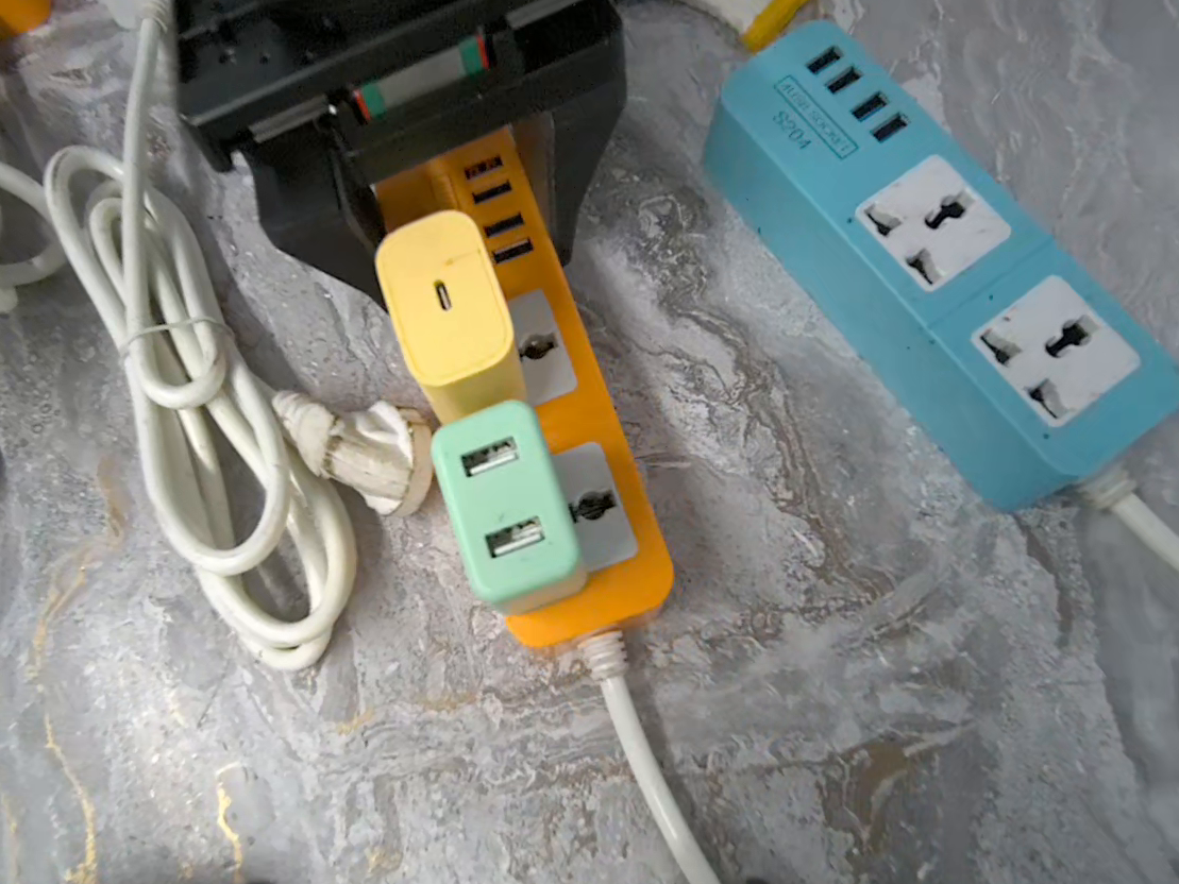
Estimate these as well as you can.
Is the yellow plug at (447, 304) more than 0.56 inches in width?
A) No
B) Yes
Answer: B) Yes
how long the blue power strip at (1006, 349) is?
A) 6.3 inches
B) 16.9 inches
C) 10.3 inches
Answer: A) 6.3 inches
Give the 3D distance separating the yellow plug at (447, 304) and the orange power strip at (474, 180).
A) 1.8 inches
B) 2.6 inches
C) 5.1 inches
D) 3.6 inches
Answer: B) 2.6 inches
Guess how far the blue power strip at (1006, 349) is from the lens.
A) 5.3 inches
B) 8.1 inches
C) 12.4 inches
Answer: B) 8.1 inches
